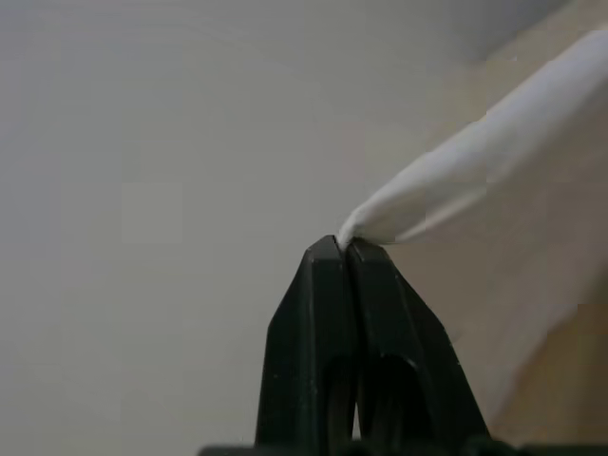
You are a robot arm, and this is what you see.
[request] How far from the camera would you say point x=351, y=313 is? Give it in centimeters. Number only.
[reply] 6.8
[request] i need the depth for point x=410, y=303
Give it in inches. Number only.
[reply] 2.7
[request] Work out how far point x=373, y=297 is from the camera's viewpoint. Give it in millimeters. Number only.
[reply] 68
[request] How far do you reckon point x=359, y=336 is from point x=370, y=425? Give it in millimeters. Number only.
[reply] 18
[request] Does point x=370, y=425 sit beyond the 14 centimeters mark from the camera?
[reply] No.
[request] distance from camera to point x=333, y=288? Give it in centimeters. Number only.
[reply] 7.1
